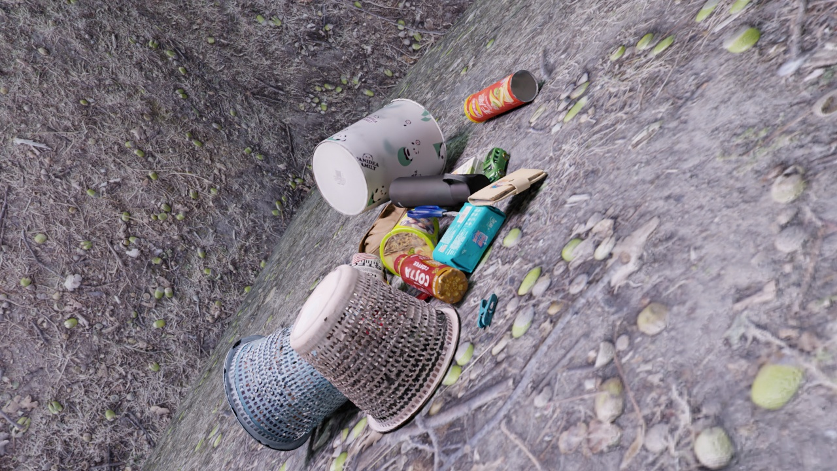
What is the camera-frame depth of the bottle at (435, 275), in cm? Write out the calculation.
Opposite edges: (394, 260), (466, 292)
True size across the view ≈ 13.3 cm
Size in the image = sqrt((466 - 394)^2 + (292 - 260)^2) = 79 px
Focal length ≈ 600 px
Distance from the camera = focal length * true size / size in the image = 600 * 13.3 / 79 = 101.0 cm
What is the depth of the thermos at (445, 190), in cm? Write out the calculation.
Opposite edges: (390, 183), (490, 183)
True size across the view ≈ 20.0 cm
Size in the image = 490 - 390 = 100 px
Distance from the camera = focal length * true size / size in the image = 600 * 20.0 / 100 = 120.0 cm
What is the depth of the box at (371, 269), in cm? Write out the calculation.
Opposite edges: (350, 263), (387, 283)
True size across the view ≈ 8.2 cm
Size in the image = sqrt((387 - 350)^2 + (283 - 263)^2) = 42 px
Distance from the camera = focal length * true size / size in the image = 600 * 8.2 / 42 = 117.1 cm
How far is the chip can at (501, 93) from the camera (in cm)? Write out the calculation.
Opposite edges: (465, 116), (537, 80)
True size across the view ≈ 18.0 cm
Size in the image = sqrt((537 - 465)^2 + (116 - 80)^2) = 80 px
Distance from the camera = focal length * true size / size in the image = 600 * 18.0 / 80 = 135.0 cm
